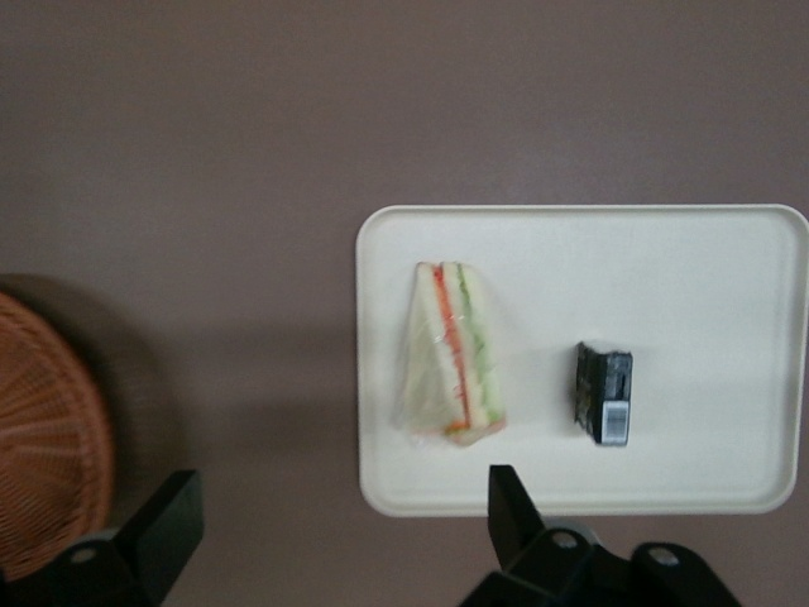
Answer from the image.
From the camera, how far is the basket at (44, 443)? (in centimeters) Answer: The camera is 41.8 cm from the basket at (44, 443).
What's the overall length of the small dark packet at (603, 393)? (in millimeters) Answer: It's 71 mm long.
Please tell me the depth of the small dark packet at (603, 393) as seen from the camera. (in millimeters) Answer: Approximately 367 mm.
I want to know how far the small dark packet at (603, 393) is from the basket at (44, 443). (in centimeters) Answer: About 46.4 cm, straight-line.
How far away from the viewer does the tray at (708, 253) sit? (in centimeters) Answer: 40.9 cm, roughly.
